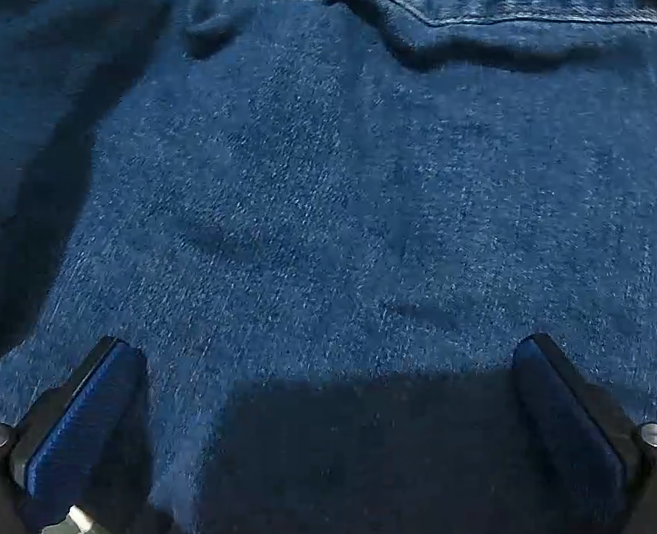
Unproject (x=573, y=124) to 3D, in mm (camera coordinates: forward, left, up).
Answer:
(119, -75, 41)

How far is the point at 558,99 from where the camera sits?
12.1cm

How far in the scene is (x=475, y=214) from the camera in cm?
12.3

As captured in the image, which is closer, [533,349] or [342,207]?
[533,349]

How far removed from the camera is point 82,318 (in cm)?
13.1

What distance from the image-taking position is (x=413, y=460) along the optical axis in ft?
0.366

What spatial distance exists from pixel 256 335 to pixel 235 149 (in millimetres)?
59

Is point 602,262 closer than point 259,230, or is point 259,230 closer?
point 602,262

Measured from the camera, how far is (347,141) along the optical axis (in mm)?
135

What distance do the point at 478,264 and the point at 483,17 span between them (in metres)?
0.081

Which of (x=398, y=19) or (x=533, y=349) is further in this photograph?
(x=398, y=19)

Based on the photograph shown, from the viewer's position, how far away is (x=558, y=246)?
0.116 metres

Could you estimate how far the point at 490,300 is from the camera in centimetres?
11.8

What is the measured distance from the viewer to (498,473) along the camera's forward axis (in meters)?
0.106

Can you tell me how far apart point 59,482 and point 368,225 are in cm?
10.3

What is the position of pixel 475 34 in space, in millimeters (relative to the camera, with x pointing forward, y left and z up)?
(127, -48, 74)

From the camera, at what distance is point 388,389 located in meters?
0.119

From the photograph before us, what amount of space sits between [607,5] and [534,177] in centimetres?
6.6

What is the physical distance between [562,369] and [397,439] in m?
0.047

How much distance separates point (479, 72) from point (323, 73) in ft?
0.169

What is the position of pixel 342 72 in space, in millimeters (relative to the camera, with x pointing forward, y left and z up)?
(138, -5, 63)
